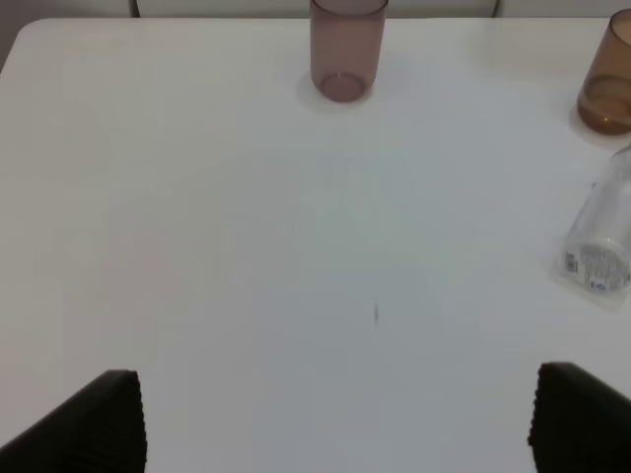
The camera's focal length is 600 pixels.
Question: What is the depth value of the spot at (479, 69)? Measure in inches. Roughly is fine.
Answer: 23 in

Question: Is it more than 9 in from the camera to the spot at (135, 72)?
Answer: yes

Question: Is distance camera to the pink cup smaller than 27 in?
Answer: yes

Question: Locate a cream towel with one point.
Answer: I don't see a cream towel.

